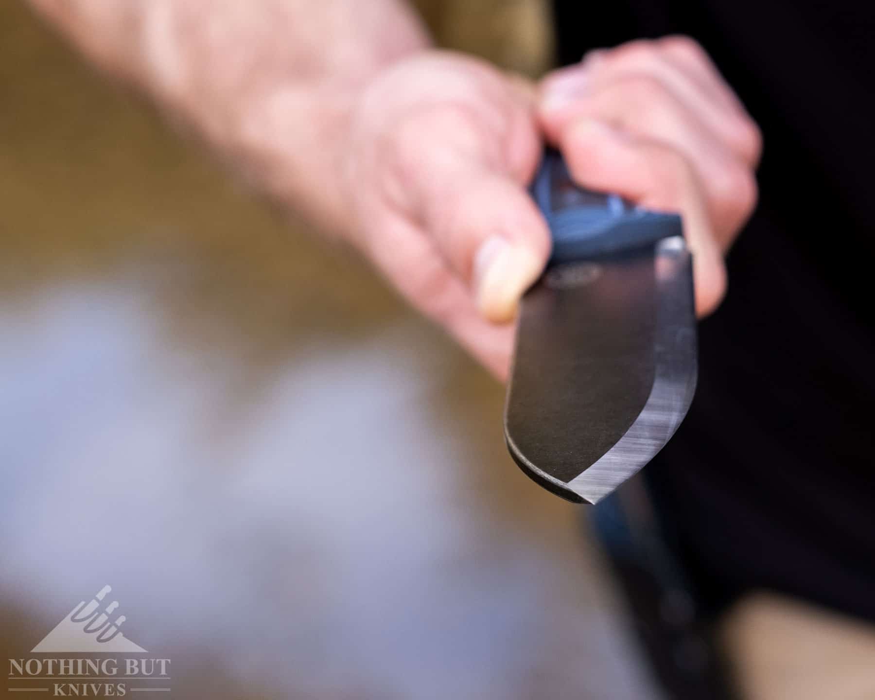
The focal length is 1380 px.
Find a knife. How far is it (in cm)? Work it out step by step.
Location: (601, 342)
Endpoints: (586, 502), (614, 195)
Span in the image = √((614 - 586)² + (502 - 195)²) = 308 px
True span ≈ 7.0 cm
Depth = focal length × true span / span in the image = 1380 × 7.0 / 308 = 31.4 cm
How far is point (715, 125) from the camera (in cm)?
44.9
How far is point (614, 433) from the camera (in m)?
0.279
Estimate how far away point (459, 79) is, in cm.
43.9
